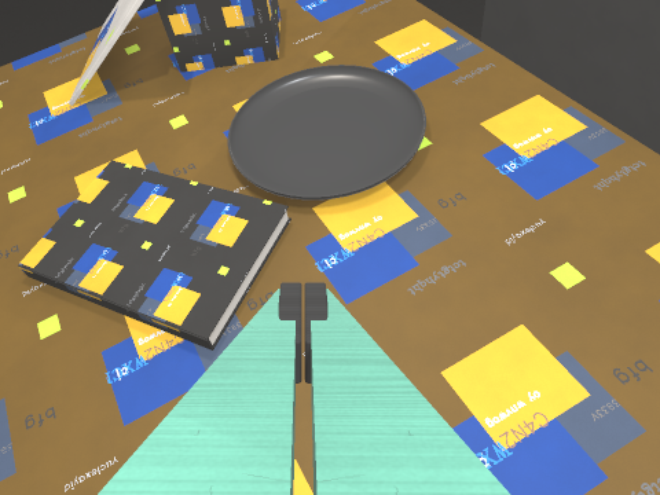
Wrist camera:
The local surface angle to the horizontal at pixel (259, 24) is 90 degrees.
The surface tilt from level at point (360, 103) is 0 degrees.
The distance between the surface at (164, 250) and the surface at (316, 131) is 7 in.
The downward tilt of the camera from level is 52 degrees.
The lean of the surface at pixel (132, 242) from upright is 90 degrees.
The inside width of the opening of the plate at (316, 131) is 7 in.
